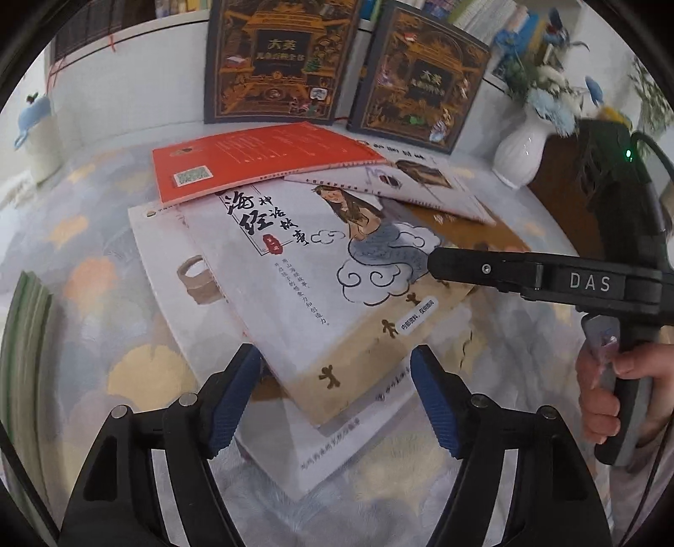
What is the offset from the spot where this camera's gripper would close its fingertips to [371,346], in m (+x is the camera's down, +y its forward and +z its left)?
(0.000, 0.002, -0.020)

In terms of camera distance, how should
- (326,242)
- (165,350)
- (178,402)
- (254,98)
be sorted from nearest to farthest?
(178,402), (165,350), (326,242), (254,98)

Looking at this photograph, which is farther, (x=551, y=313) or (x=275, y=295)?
(x=551, y=313)

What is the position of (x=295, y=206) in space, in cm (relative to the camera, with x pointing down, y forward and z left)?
(-5.5, 18.5, 2.8)

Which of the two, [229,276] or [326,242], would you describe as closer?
[229,276]

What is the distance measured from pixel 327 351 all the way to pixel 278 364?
0.025 metres

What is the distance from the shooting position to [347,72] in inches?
11.25

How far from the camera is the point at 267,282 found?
0.470 ft

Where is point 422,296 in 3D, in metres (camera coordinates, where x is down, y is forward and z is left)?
(0.010, 0.158, -0.056)

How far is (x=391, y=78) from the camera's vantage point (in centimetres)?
28.6

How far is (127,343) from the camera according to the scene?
0.112m

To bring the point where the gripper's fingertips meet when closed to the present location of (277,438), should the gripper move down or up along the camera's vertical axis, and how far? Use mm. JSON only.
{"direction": "down", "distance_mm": 38}

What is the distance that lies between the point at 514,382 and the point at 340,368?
13.9 centimetres

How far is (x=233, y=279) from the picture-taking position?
141 mm

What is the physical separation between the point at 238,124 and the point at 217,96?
0.057 m

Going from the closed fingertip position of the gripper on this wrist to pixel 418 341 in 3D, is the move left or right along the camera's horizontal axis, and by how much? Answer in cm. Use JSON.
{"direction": "right", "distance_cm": 4.9}

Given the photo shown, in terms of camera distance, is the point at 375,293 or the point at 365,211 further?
the point at 365,211

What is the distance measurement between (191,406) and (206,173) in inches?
6.94

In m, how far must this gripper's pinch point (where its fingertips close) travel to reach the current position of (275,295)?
0.043

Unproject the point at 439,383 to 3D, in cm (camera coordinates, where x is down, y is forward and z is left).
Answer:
(3.6, 8.1, -3.7)

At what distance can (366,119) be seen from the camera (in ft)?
1.109

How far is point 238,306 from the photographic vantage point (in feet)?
0.434

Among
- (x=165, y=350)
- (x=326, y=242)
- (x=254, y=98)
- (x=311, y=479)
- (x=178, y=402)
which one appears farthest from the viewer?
(x=254, y=98)

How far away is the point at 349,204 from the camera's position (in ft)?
0.655

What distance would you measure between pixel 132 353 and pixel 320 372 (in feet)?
0.357

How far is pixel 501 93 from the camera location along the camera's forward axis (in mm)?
329

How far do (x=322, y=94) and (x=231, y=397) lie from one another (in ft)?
1.279
